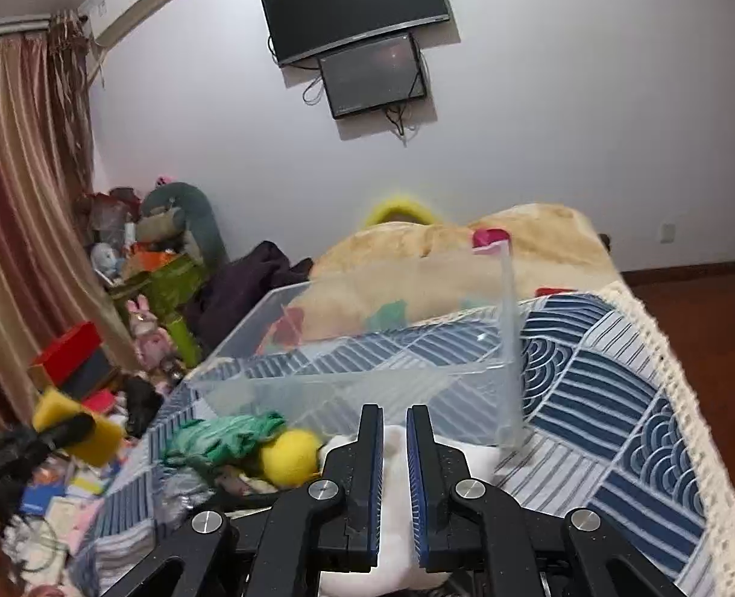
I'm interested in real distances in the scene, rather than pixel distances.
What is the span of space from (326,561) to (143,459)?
0.388 metres

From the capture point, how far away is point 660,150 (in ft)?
3.833

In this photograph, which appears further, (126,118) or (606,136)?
(126,118)

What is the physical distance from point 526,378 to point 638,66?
166.3cm

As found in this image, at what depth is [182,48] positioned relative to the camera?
140.6cm

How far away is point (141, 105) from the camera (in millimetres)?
1580

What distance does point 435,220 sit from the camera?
1.568 meters

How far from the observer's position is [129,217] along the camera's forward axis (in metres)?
1.691

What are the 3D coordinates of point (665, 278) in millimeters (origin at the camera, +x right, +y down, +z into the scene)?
(1454, -132, 1403)

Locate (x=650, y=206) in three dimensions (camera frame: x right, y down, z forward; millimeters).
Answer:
(1269, -452, 1296)

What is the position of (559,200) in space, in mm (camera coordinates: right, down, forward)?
(813, -435, 1415)

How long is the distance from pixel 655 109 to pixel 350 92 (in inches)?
51.81

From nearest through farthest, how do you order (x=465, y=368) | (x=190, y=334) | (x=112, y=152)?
(x=465, y=368) → (x=190, y=334) → (x=112, y=152)

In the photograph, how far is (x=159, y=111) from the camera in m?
1.582

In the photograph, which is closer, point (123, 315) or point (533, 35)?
point (533, 35)

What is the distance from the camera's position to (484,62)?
4.027 feet

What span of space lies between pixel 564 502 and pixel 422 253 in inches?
26.44

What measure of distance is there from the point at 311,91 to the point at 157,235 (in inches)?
39.97

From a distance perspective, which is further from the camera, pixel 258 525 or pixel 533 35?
pixel 533 35

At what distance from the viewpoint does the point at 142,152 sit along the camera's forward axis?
1704mm

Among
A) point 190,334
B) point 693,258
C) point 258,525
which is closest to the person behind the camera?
point 258,525

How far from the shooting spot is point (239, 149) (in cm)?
161.1

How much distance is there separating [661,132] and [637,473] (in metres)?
1.719
